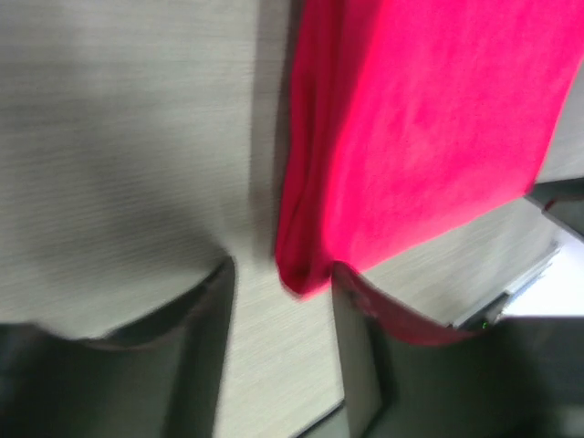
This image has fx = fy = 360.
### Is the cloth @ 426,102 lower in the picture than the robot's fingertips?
No.

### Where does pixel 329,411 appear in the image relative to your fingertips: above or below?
In the image, pixel 329,411 is below the fingertips.

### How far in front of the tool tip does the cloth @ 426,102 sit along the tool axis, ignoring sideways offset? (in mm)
About 49 millimeters.

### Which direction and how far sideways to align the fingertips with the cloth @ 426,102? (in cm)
Should be 5.9 centimeters right.

